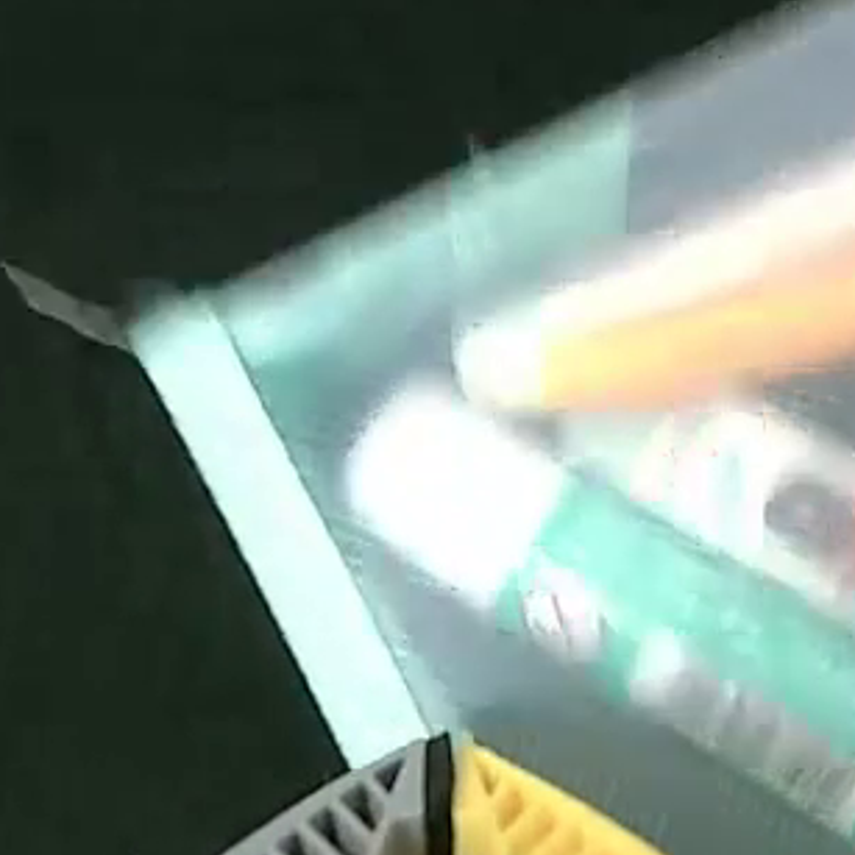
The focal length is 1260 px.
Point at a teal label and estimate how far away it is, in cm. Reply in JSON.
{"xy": [728, 639], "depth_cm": 14.8}
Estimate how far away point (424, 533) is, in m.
0.155
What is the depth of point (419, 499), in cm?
15.5
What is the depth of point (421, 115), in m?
0.163
